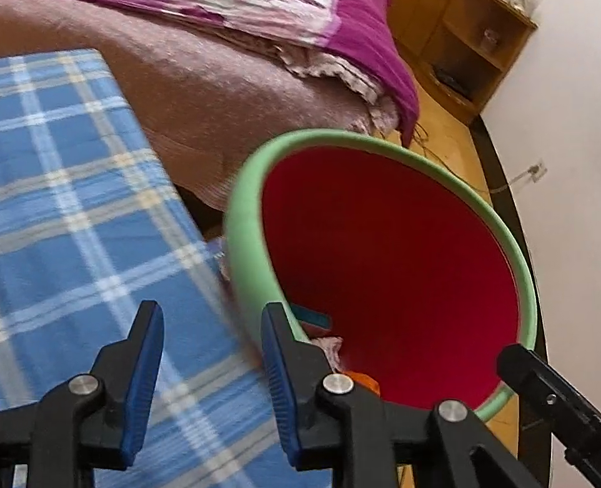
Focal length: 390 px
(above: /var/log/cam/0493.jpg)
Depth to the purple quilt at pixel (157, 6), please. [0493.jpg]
Roughly 22 inches.
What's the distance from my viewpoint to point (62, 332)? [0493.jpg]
Roughly 6 inches.
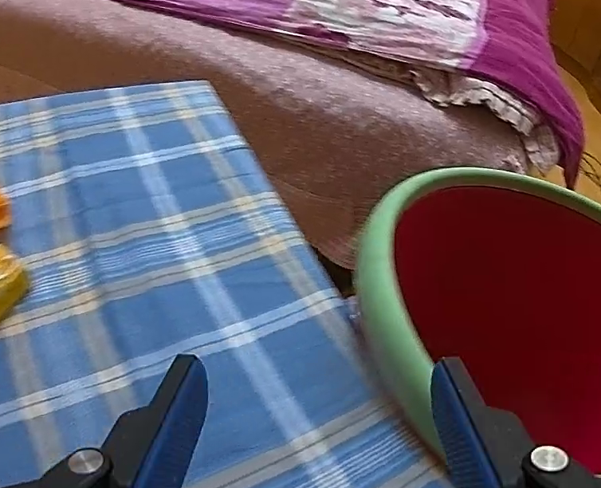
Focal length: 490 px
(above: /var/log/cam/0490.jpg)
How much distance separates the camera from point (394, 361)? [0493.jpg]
15 inches, roughly.
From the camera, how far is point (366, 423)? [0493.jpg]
The camera is 3 inches from point (366, 423).
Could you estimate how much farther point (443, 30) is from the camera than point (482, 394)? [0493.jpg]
Point (443, 30) is 76 inches farther back.
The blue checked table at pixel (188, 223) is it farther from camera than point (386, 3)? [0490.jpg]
nope
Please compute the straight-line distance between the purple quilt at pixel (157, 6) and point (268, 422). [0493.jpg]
roughly 27 inches
